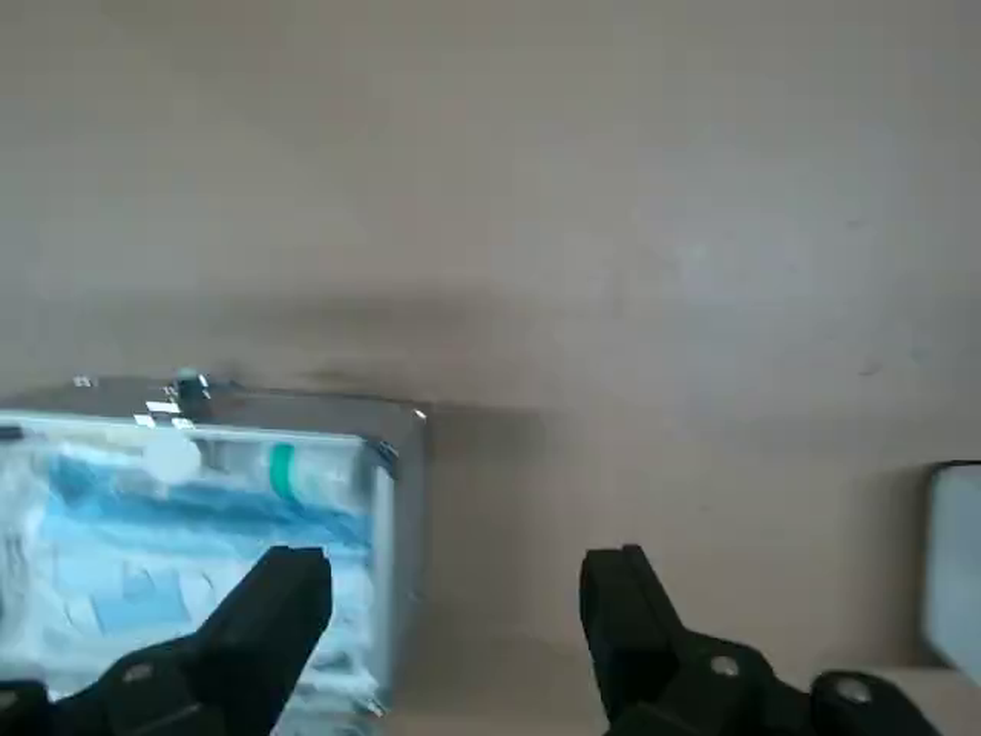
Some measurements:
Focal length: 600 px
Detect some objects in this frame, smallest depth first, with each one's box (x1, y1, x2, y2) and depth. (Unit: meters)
1. blue plastic package: [6, 454, 376, 693]; 0.329 m
2. clear plastic storage box: [0, 374, 426, 725]; 0.339 m

